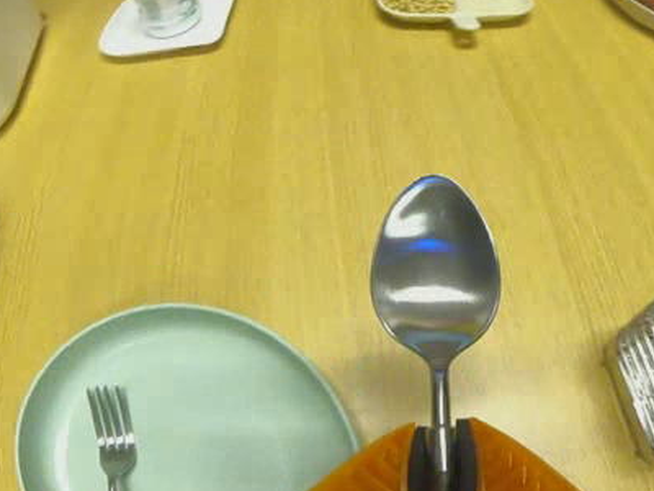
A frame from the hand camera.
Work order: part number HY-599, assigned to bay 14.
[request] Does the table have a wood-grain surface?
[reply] Yes, it does.
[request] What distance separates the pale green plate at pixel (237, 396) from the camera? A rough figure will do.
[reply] Roughly 28 centimeters from the viewpoint.
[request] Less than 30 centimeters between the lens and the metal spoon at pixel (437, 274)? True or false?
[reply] True
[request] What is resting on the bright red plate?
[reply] The plate is pale green, not red, and a fork is resting on it.
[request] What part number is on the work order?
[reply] The part number is HY-599.
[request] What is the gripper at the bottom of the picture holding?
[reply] A metal spoon
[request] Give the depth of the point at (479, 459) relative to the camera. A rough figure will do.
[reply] The camera is 12 centimeters from the point at (479, 459).
